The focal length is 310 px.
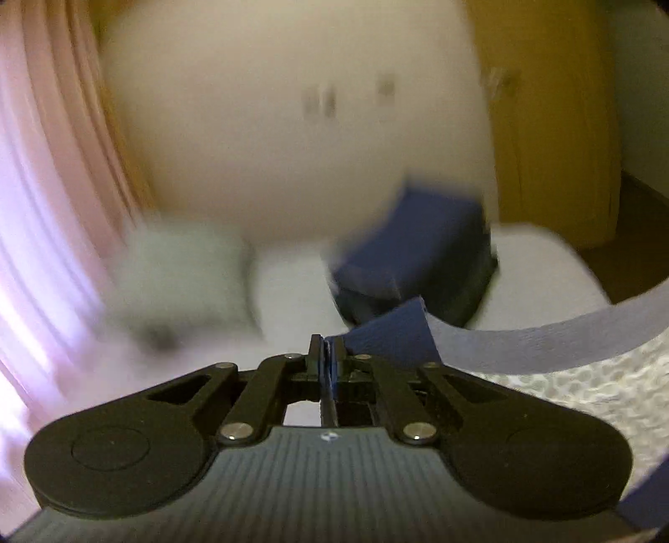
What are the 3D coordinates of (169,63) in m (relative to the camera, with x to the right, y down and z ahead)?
(-0.921, -1.198, 1.242)

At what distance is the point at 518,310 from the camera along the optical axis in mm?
505

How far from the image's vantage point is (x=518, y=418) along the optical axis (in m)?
0.065

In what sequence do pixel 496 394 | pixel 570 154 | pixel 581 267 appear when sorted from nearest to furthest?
pixel 496 394 → pixel 581 267 → pixel 570 154

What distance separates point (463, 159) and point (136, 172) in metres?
1.721

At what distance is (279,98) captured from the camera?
1.370 meters

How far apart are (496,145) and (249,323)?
1401mm

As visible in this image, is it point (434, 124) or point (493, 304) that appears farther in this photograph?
point (434, 124)

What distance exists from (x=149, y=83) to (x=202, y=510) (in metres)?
2.026

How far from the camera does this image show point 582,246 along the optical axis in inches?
55.12

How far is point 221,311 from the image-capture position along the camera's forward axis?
2.067ft

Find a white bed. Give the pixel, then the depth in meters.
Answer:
[293,288], 0.704 meters

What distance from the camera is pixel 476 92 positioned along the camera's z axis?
46.28 inches

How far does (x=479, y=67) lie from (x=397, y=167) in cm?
69.5

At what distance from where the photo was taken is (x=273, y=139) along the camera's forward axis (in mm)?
1522

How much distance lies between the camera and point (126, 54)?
116.1cm

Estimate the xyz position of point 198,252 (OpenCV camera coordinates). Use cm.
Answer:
(-30.3, -5.5, 64.6)

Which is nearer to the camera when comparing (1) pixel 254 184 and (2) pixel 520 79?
(2) pixel 520 79

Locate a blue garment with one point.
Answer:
[393, 334]

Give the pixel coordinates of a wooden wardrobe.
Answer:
(552, 138)
